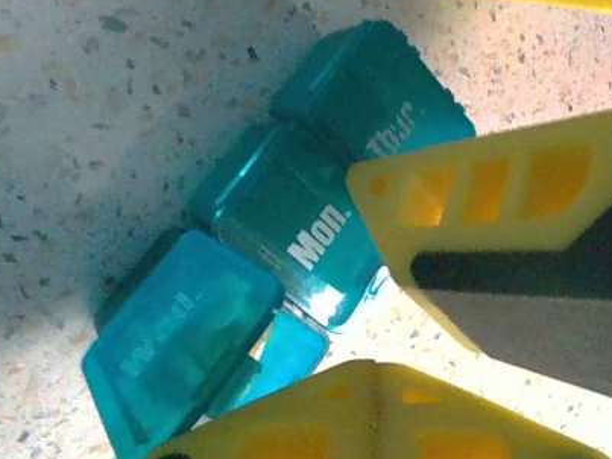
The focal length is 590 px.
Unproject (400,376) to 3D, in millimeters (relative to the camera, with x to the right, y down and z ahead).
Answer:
(14, 21, 88)

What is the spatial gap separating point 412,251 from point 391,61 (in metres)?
0.05

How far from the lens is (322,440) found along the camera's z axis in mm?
73

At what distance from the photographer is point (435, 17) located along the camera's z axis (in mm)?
152

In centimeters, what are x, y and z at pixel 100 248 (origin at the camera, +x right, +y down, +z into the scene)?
(-4.1, 0.4, 12.4)

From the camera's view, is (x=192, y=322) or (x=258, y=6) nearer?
(x=192, y=322)

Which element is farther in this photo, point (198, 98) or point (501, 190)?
point (198, 98)

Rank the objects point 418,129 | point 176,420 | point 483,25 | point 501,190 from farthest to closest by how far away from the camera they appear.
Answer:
point 483,25 → point 418,129 → point 176,420 → point 501,190

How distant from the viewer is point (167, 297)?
109mm

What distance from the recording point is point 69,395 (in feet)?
0.41

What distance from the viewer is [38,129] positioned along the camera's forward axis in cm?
11.5

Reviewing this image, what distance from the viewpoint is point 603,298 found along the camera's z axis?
0.06 m

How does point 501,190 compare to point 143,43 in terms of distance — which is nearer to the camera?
point 501,190

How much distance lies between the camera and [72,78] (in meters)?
0.12

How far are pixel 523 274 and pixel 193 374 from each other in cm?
5.9

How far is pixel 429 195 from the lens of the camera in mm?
101

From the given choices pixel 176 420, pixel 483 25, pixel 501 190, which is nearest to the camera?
pixel 501 190

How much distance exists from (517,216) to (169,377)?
0.06m

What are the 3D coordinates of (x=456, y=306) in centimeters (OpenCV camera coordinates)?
(2.2, 1.1, 8.6)

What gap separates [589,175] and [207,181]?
8.0 cm

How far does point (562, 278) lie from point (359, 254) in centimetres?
6.2

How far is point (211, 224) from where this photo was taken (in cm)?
11.5

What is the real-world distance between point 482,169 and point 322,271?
4.6 centimetres
